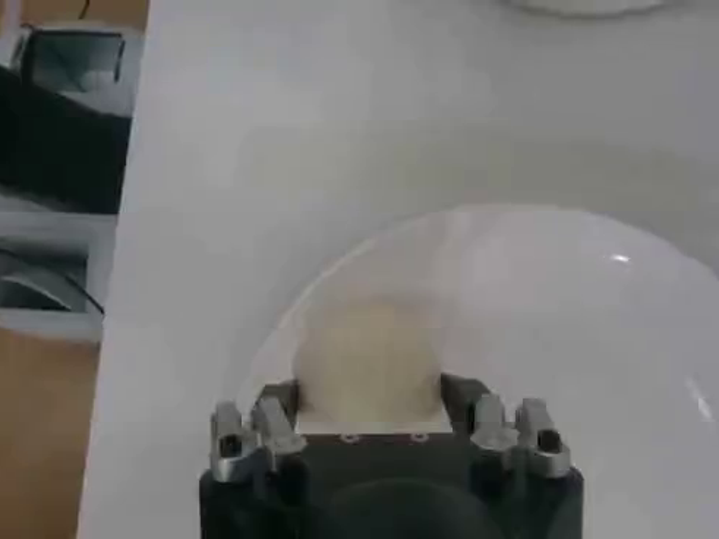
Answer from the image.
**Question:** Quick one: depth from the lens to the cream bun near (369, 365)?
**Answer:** 19.1cm

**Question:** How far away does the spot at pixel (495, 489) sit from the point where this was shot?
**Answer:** 12.5cm

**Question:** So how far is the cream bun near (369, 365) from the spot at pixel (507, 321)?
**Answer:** 10.9cm

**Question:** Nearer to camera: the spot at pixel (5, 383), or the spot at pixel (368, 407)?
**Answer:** the spot at pixel (368, 407)

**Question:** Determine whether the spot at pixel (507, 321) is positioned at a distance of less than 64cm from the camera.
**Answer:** yes

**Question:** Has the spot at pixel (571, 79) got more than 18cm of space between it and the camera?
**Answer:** yes

